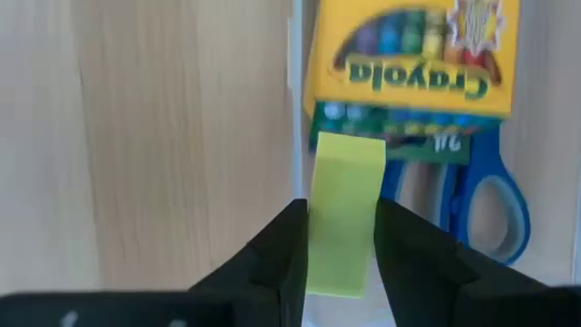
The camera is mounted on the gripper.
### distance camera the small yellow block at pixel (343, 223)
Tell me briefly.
About 10.8 centimeters from the camera.

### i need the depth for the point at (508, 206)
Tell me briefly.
Looks like 17.2 centimeters.

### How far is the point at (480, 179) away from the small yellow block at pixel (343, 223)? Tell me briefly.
It comes to 9.3 centimeters.

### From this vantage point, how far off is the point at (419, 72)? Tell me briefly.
Depth: 12.8 centimeters.

